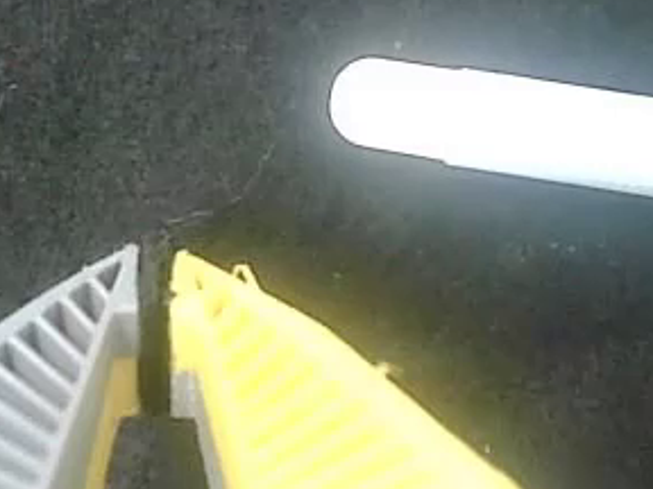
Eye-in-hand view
How far do you reckon the surface at (78, 173) is from the surface at (592, 16)? Answer in a sentence.
The real-world distance between the surface at (78, 173) and the surface at (592, 16) is approximately 77mm.

How far does the surface at (513, 32) lie from the point of view of this shot? Answer in a sentence.
The distance between the lens and the surface at (513, 32) is 147mm.

the camera and the surface at (484, 227) less than 67mm apart? (Y/N)
N

